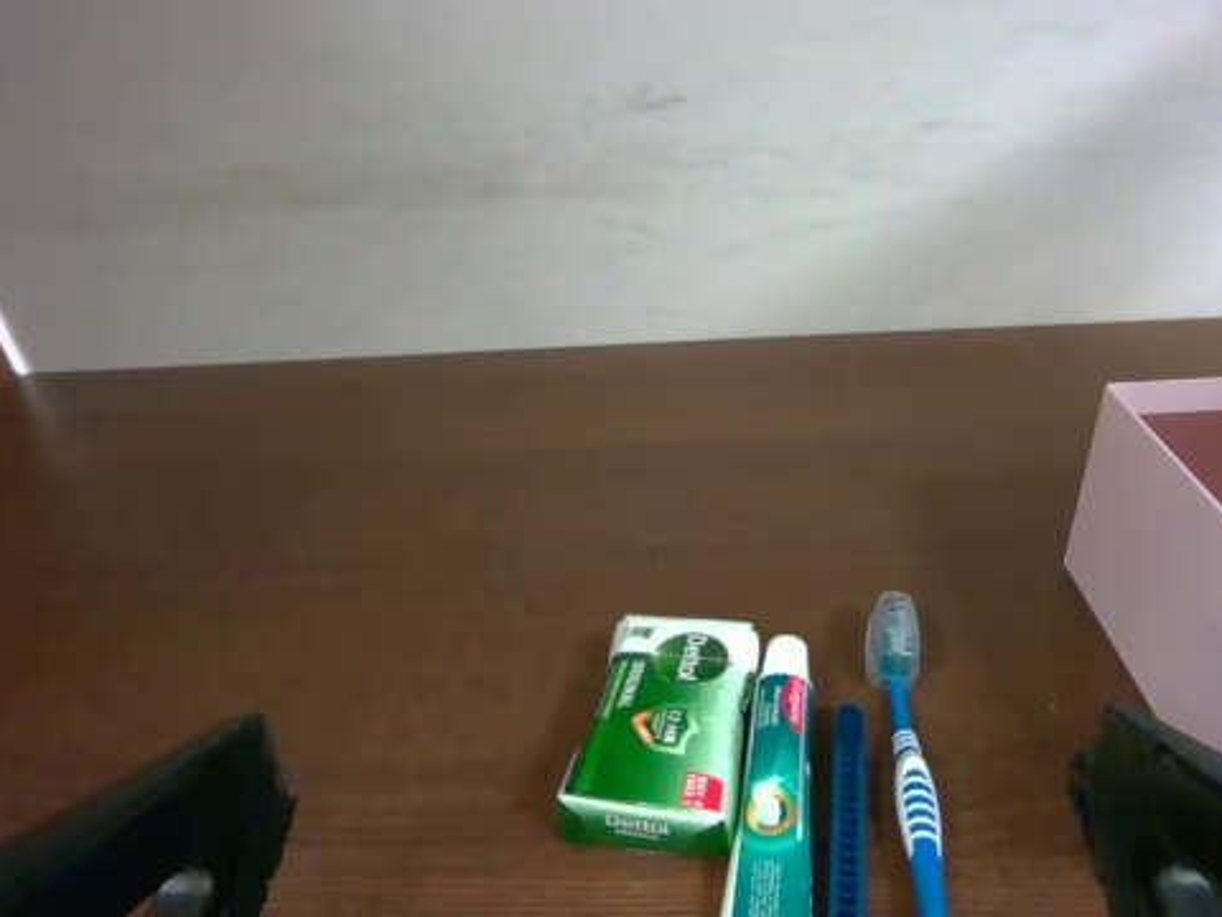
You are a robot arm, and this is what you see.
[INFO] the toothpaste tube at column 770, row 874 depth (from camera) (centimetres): 24.8
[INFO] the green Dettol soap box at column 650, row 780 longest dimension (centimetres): 8.4
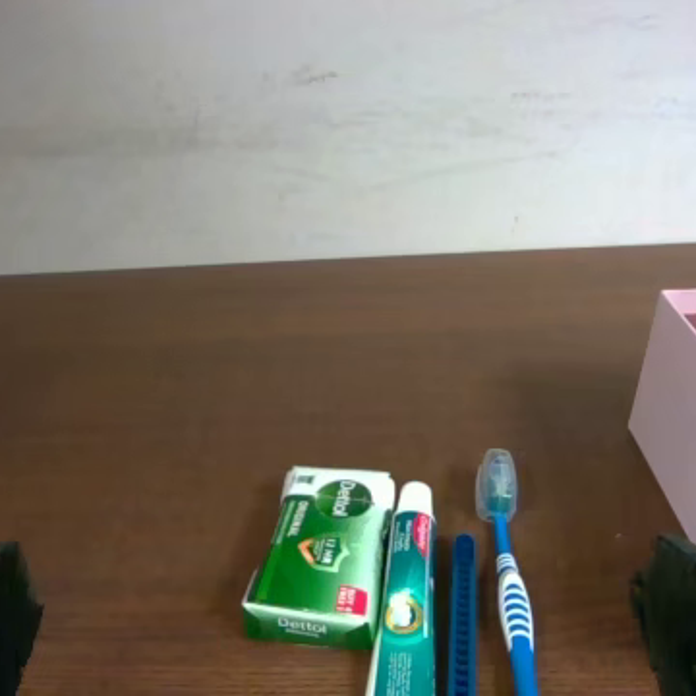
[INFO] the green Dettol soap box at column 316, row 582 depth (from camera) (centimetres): 26.7
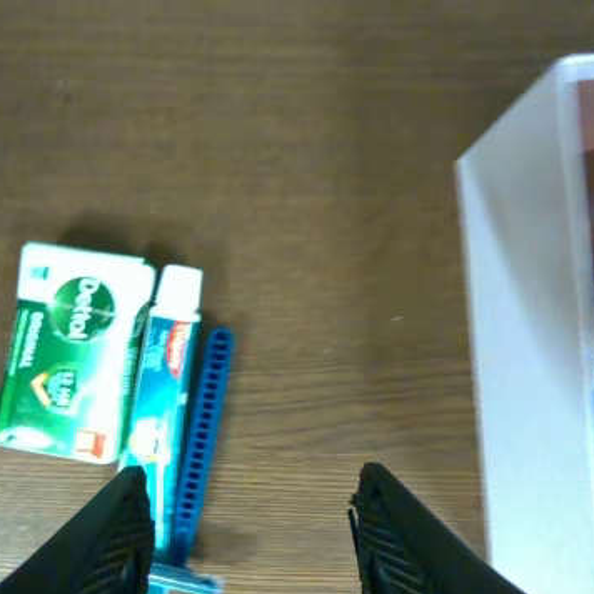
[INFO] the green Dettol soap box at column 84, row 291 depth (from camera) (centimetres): 22.7
